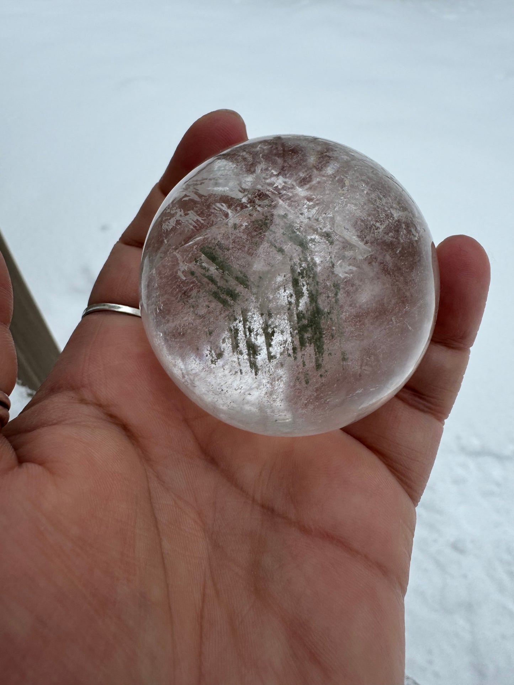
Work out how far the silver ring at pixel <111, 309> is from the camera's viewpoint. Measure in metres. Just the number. 0.181
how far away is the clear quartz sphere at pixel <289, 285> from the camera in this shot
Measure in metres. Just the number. 0.135
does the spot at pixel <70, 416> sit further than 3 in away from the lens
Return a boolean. true
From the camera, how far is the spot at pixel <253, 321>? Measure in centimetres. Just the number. 13.6
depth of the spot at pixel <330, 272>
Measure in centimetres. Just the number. 13.6
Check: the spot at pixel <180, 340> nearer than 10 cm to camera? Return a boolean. false
